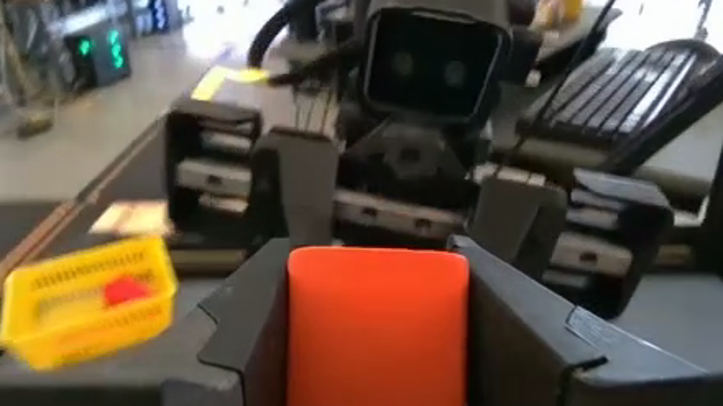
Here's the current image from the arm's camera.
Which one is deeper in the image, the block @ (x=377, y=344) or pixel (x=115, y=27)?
Pixel (x=115, y=27) is deeper.

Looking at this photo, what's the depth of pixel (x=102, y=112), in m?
About 3.79m.

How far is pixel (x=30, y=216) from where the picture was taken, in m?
Roughly 2.44m from the viewpoint.

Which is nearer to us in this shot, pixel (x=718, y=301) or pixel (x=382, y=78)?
Pixel (x=382, y=78) is nearer.

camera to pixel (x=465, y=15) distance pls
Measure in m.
It's 0.19m away.

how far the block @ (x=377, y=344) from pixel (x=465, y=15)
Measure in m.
Approximately 0.14m.

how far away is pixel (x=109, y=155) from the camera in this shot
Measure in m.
I'd estimate 3.06m.

